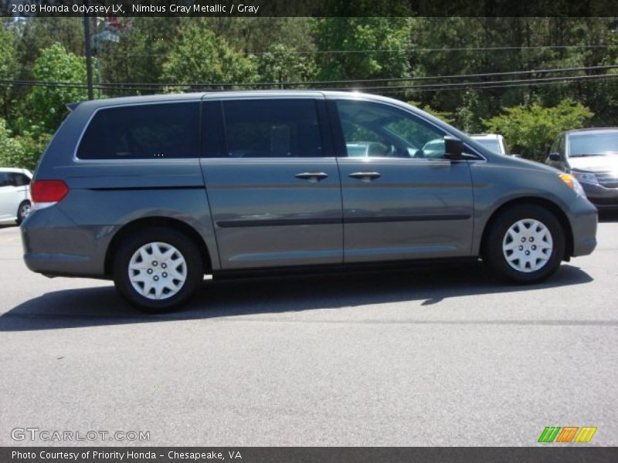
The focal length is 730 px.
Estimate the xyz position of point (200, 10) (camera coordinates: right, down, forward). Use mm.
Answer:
(-7761, -15826, 52438)

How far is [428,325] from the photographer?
579 cm

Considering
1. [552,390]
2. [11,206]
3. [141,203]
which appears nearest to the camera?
[552,390]

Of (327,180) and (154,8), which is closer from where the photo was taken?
(327,180)

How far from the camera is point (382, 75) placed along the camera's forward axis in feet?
164

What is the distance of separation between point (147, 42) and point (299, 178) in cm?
5415

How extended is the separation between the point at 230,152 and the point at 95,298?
2.28m

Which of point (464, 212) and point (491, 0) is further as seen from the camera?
point (491, 0)

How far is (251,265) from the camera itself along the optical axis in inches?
259

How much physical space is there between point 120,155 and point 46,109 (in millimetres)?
47494

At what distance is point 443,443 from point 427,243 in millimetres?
3329

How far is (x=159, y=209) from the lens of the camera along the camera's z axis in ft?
20.9

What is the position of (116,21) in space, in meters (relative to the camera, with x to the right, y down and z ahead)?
(-14.21, -15.52, 54.06)

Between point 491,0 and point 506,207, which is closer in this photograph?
point 506,207

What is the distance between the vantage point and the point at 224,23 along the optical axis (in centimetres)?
5694

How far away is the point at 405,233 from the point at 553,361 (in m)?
2.24

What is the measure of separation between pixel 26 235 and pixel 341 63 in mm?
45339

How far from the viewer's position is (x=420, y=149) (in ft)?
22.5

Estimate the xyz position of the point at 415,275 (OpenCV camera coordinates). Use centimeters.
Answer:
(113, 47, 778)

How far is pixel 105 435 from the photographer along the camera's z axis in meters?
3.86

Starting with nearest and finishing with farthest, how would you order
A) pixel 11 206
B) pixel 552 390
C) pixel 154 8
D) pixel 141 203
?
1. pixel 552 390
2. pixel 141 203
3. pixel 11 206
4. pixel 154 8

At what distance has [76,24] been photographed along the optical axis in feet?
189

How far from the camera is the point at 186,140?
6566 mm
